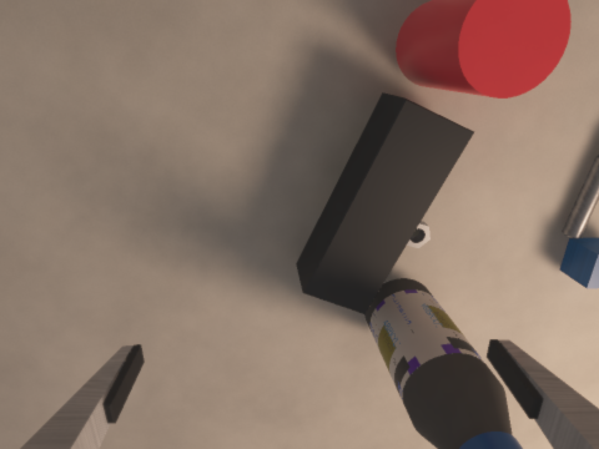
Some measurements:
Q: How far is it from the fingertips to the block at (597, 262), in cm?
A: Looks like 23.2 centimeters.
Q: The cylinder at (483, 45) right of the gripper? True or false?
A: true
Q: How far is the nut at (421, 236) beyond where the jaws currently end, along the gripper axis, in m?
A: Still 0.141 meters.
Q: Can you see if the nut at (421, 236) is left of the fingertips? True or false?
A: false
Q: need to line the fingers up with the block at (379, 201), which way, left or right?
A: Easy: right.
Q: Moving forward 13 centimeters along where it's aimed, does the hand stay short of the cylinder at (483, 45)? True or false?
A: false
